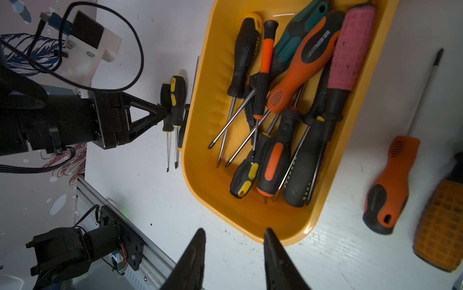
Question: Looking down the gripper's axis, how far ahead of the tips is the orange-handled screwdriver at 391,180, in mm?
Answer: 52 mm

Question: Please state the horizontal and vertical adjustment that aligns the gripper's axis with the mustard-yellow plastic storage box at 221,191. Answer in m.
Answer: Left 0.015 m, down 0.058 m

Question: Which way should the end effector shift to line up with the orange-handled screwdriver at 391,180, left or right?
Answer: Right

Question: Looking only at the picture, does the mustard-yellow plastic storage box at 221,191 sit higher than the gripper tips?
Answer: Yes

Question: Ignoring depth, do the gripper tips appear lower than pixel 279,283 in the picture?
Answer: No

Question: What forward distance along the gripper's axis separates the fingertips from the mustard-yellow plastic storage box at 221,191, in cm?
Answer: 10.1 cm

